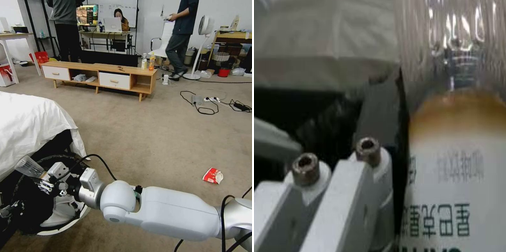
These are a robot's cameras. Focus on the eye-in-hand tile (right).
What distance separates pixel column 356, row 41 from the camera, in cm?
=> Somewhere near 39.2 cm.
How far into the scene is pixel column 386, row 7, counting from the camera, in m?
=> Roughly 0.381 m from the viewpoint.
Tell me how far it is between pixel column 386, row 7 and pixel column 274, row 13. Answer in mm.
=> ~138 mm
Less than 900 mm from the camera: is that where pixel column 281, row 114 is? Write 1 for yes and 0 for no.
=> 1
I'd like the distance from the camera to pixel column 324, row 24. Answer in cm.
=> Maybe 39.5 cm.
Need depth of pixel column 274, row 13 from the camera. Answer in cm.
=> That's 39.7 cm.
